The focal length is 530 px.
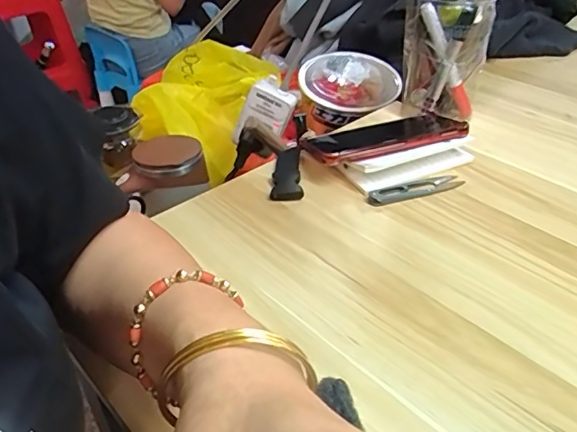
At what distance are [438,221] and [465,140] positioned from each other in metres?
0.128

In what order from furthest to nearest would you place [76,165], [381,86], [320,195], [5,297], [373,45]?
1. [373,45]
2. [381,86]
3. [320,195]
4. [76,165]
5. [5,297]

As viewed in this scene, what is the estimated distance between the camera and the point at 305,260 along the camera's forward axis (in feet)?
1.459

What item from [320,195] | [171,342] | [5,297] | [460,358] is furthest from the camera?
[320,195]

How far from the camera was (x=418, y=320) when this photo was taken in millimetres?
390

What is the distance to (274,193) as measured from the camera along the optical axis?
20.53 inches

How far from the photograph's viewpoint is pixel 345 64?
800 mm

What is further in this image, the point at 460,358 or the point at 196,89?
the point at 196,89

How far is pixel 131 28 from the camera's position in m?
1.736

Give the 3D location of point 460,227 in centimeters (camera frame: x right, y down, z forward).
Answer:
(15.5, 1.1, 47.7)

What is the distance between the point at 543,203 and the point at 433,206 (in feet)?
0.345

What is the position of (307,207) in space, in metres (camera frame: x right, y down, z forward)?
(0.018, -0.008, 0.505)

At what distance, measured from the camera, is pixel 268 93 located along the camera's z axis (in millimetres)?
663

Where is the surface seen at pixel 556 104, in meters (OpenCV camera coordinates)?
(0.339, -0.141, 0.667)

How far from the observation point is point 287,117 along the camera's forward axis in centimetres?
66.8

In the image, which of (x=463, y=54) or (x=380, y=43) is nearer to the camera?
(x=463, y=54)

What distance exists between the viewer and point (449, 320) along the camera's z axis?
390 mm

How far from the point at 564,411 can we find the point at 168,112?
2.262ft

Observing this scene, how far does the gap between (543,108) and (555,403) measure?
437 mm

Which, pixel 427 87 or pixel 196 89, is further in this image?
pixel 196 89

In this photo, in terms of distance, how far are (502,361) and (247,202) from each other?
0.873 feet

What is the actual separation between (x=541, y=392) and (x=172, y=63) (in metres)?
0.790

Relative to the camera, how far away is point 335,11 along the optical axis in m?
0.988
